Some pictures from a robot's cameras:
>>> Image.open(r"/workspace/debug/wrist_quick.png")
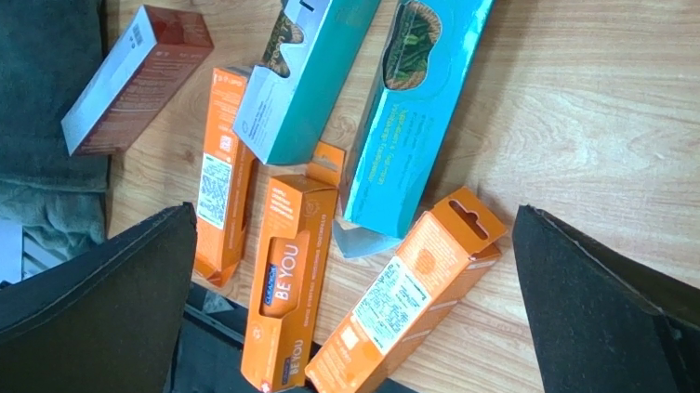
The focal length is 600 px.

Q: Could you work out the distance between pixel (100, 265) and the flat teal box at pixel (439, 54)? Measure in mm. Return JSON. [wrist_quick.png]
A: {"estimate_mm": 241}
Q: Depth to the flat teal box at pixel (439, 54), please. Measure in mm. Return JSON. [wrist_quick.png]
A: {"estimate_mm": 310}
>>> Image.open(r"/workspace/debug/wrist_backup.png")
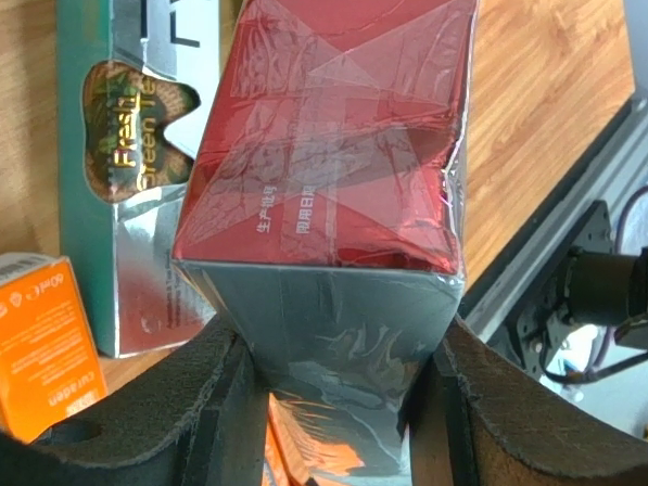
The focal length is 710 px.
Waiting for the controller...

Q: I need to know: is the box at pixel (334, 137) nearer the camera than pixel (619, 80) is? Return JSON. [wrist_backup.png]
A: {"estimate": true}
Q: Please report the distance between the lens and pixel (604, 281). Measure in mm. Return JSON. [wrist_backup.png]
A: {"estimate_mm": 564}
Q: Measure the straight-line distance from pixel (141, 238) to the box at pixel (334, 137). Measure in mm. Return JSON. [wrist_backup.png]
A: {"estimate_mm": 173}
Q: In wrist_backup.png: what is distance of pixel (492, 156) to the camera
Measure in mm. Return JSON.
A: {"estimate_mm": 511}
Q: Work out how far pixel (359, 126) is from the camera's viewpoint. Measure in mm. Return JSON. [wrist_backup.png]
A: {"estimate_mm": 91}
